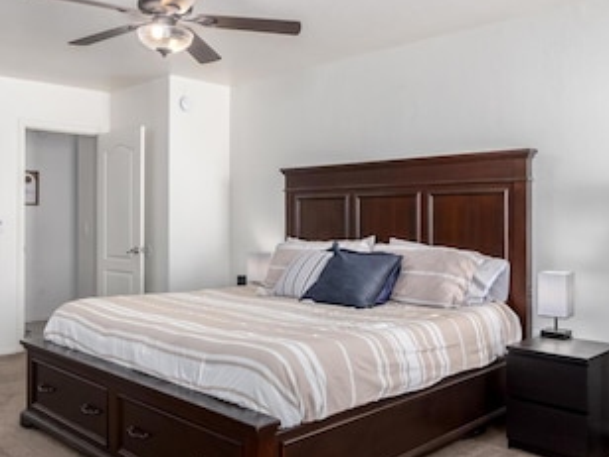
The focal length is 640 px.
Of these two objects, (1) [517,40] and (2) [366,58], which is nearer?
(1) [517,40]

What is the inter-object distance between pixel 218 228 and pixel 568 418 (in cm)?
355

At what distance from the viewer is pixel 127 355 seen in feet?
10.2

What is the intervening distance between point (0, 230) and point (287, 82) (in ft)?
9.43

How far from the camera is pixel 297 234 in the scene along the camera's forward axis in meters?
5.34

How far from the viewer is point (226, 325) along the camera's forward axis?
3154 millimetres

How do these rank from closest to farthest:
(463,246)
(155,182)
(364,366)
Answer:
(364,366), (463,246), (155,182)

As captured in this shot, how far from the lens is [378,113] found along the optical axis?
16.2ft

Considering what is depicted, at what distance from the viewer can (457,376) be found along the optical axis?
352cm

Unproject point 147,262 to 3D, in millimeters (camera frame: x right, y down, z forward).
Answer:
(-1439, 302, 5797)

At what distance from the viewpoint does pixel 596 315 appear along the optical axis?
3907 millimetres

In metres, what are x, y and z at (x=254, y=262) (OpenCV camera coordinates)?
(-0.42, 0.27, 5.22)

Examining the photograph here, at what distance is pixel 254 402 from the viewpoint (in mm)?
2521

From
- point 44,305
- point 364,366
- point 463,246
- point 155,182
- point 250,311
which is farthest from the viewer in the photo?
point 44,305

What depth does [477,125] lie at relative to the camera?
173 inches

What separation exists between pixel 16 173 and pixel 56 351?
277cm

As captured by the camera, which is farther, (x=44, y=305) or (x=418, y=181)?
(x=44, y=305)

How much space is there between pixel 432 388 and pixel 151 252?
129 inches

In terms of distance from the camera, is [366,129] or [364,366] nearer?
[364,366]

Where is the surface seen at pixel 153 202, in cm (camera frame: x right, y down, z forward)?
(-139, -24, 580)

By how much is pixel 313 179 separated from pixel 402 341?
7.74 ft

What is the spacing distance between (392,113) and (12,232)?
3515 mm

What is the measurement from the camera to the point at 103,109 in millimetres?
6265
